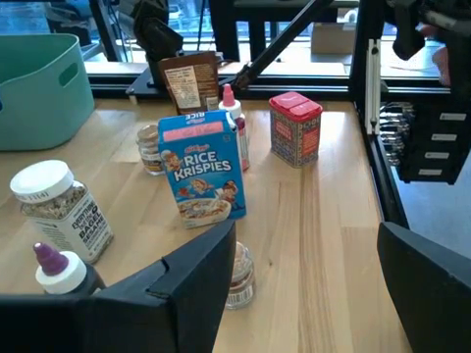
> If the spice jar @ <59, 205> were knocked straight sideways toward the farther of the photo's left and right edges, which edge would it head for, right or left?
right
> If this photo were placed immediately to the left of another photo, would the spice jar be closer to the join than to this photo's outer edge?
no
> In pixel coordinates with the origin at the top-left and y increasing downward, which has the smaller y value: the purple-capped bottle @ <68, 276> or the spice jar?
the spice jar
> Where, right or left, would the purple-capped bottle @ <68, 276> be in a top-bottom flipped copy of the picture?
left
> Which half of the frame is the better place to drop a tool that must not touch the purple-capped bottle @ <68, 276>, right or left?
right
